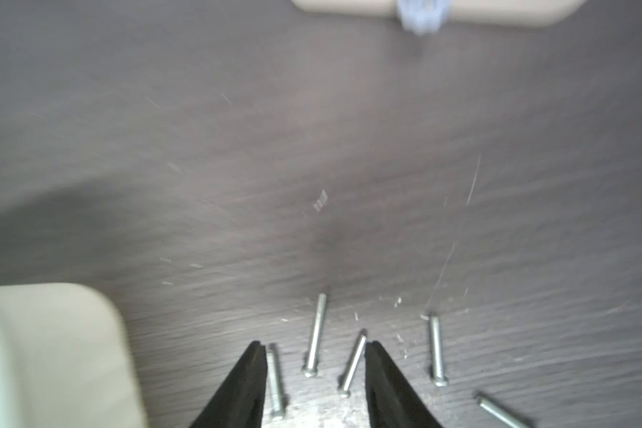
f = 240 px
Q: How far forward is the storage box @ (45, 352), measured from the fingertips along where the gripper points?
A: I'd say 36 millimeters.
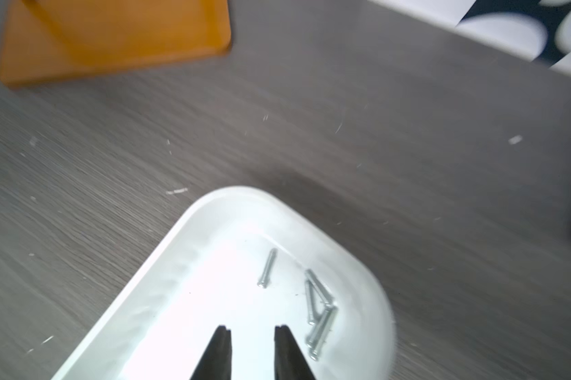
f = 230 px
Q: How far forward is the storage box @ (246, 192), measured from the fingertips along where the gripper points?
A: I'd say 81 millimeters.
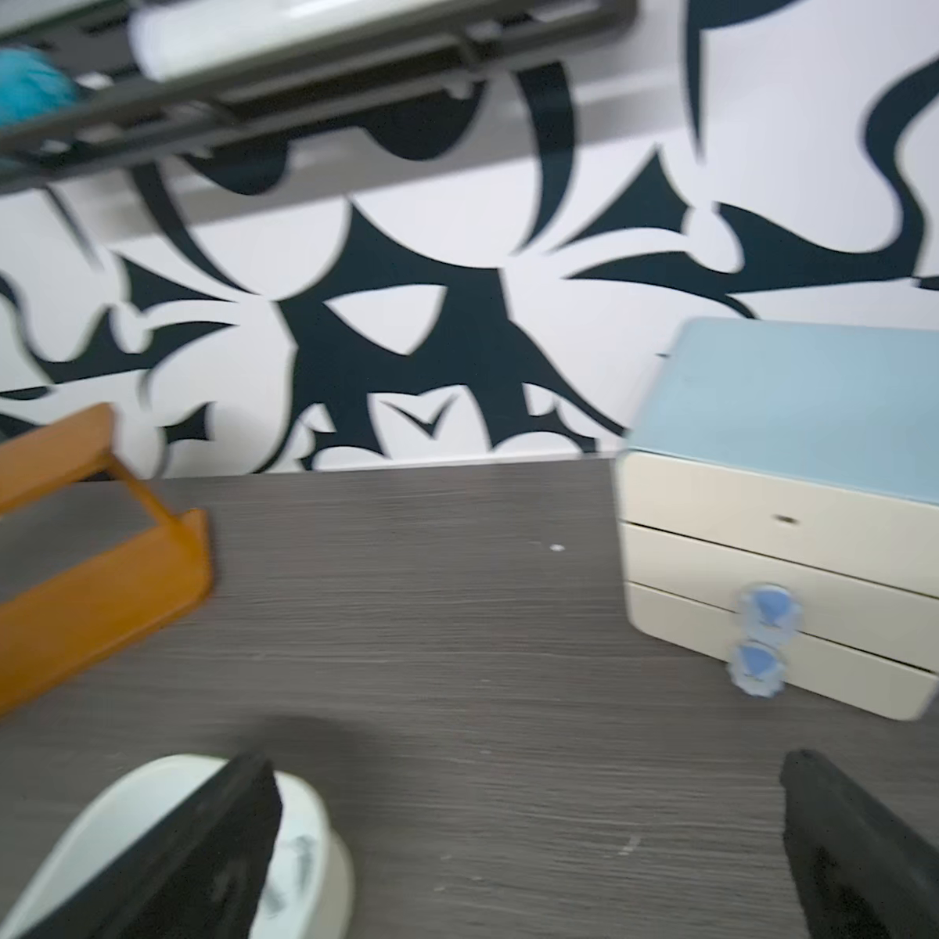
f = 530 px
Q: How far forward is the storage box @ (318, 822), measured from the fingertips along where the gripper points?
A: I'd say 102 millimeters.
